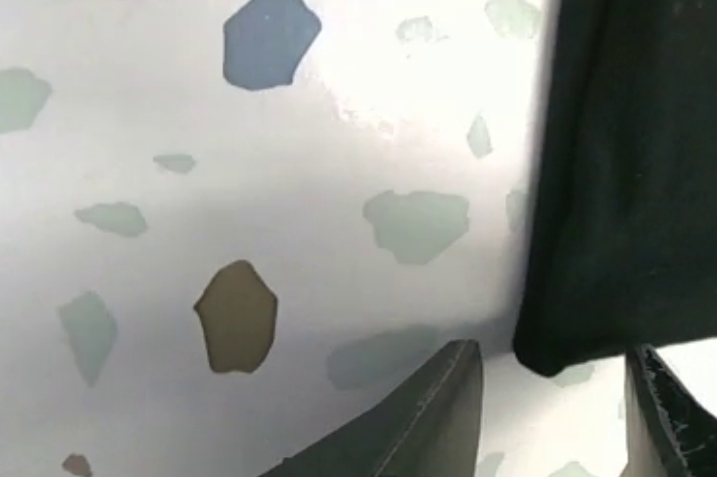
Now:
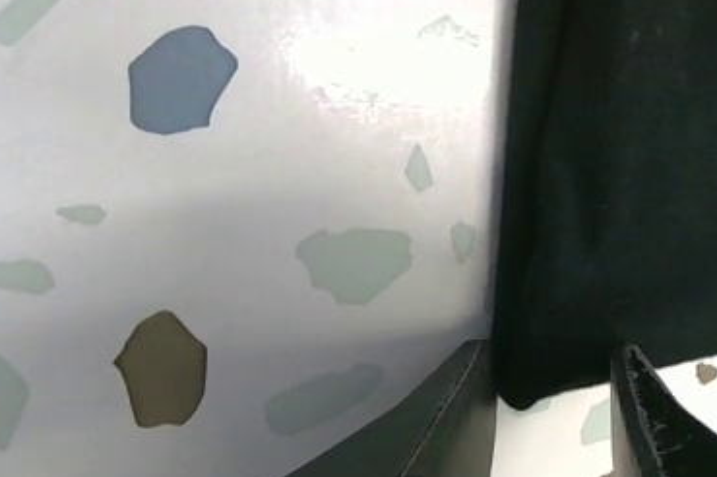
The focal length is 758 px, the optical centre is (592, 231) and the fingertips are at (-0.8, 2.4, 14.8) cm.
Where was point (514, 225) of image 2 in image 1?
[552, 193]
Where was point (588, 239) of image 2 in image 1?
[621, 209]
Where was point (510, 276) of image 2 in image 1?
[543, 244]
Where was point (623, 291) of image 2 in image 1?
[652, 262]
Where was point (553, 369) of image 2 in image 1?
[582, 337]
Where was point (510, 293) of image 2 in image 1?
[542, 262]
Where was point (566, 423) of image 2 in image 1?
[604, 394]
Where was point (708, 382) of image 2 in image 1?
out of view
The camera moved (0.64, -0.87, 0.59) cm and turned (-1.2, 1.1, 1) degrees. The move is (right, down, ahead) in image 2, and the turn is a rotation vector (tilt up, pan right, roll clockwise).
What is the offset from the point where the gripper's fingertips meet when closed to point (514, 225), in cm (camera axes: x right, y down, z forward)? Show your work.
Match in image 1: (552, 193)
Lens distortion: small
Without the rotation = (552, 193) rotated by (1.2, -1.1, -1) degrees = (537, 178)
Shift in y = 178 - 225 = -47 px
Pixels from centre = 178 - 231 = -53 px
Depth = (focal length * move down - pixels from centre * move ahead) / shift = (758 * (-0.87) - (-53) * 0.59) / (-47) = (-659.46 - (-31.27)) / (-47) = -628.19 / (-47) = 13.4 cm
Right of the camera = (x - centre x) * depth / focal length = (514 - 592) * 13.4 / 758 = -1.4 cm
Down from the camera = (y - centre y) * depth / focal length = (225 - 231) * 13.4 / 758 = -0.1 cm
From the fingertips = (right, down, depth) - fingertips = (-1.4, -0.1, 13.4) - (-0.8, 2.4, 14.8) = (-0.6, -2.5, -1.4) cm
Between the fingers? no
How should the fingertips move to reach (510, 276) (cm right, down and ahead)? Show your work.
Match in image 1: (543, 244)
Lens distortion: small
Without the rotation = (543, 244) rotated by (1.2, -1.1, -1) degrees = (528, 229)
Shift in y = 229 - 276 = -47 px
Pixels from centre = 229 - 231 = -2 px
Depth = (focal length * move down - pixels from centre * move ahead) / shift = (758 * (-0.87) - (-2) * 0.59) / (-47) = (-659.46 - (-1.18)) / (-47) = -658.28 / (-47) = 14.0 cm
Right of the camera = (x - centre x) * depth / focal length = (510 - 592) * 14.0 / 758 = -1.5 cm
Down from the camera = (y - centre y) * depth / focal length = (276 - 231) * 14.0 / 758 = 0.8 cm
From the fingertips = (right, down, depth) - fingertips = (-1.5, 0.8, 14.0) - (-0.8, 2.4, 14.8) = (-0.7, -1.6, -0.8) cm
Between the fingers? maybe
